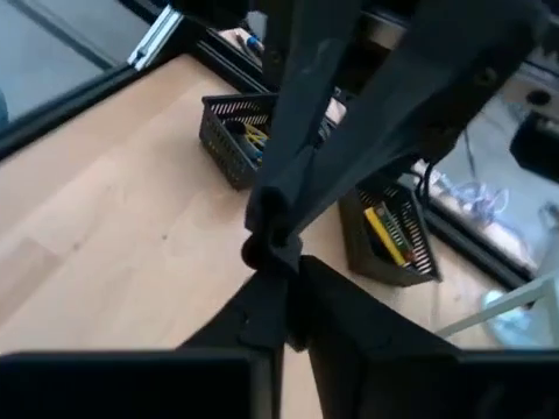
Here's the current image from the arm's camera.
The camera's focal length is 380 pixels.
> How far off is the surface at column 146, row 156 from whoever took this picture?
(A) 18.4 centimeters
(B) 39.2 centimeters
B
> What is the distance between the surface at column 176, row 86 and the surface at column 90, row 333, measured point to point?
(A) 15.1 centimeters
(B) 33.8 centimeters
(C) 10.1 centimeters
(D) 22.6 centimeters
B
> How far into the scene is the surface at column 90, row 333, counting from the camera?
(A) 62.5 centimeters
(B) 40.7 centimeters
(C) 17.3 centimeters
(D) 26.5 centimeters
D
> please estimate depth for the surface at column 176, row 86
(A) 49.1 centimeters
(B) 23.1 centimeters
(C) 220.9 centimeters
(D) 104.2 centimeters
A
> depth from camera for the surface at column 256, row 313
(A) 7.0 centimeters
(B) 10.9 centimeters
A
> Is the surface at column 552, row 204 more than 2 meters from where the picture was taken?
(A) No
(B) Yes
B
